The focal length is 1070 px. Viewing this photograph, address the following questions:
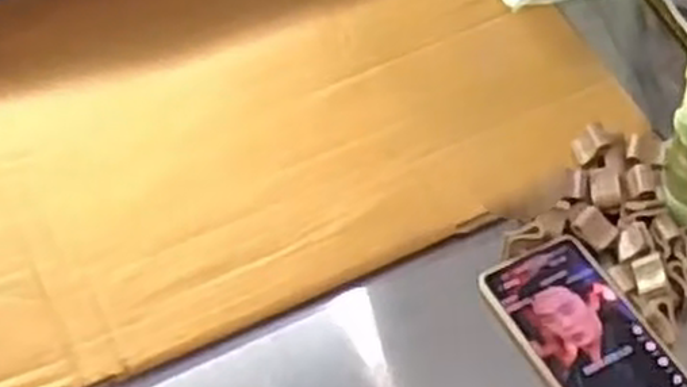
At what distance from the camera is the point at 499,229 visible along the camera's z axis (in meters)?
0.711

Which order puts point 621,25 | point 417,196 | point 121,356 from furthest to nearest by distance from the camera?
1. point 621,25
2. point 417,196
3. point 121,356

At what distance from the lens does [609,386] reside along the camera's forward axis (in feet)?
2.063

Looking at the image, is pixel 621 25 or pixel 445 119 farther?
pixel 621 25

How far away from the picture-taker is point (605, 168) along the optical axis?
28.24 inches

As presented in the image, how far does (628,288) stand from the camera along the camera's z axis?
66.7cm

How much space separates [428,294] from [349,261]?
0.058m

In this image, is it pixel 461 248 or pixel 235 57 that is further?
pixel 235 57

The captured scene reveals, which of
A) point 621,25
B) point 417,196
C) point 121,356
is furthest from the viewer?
point 621,25

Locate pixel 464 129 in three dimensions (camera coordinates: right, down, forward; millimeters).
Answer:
(87, -46, 763)

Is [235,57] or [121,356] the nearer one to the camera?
[121,356]

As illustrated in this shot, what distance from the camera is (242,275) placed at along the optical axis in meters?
0.703

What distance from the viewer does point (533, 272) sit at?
27.03 inches

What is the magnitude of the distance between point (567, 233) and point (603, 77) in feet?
0.439

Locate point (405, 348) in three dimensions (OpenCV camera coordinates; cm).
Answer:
(3.9, 9.8, 67.6)

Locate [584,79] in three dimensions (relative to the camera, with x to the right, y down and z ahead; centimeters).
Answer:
(17.6, -8.3, 76.5)

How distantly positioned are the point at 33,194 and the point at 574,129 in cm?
37.1

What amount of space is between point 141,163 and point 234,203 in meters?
0.070

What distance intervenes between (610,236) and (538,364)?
0.357 ft

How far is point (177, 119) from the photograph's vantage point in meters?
0.774

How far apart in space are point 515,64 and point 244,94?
201 millimetres

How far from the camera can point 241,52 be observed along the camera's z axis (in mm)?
809

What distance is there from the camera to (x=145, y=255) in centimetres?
71.2
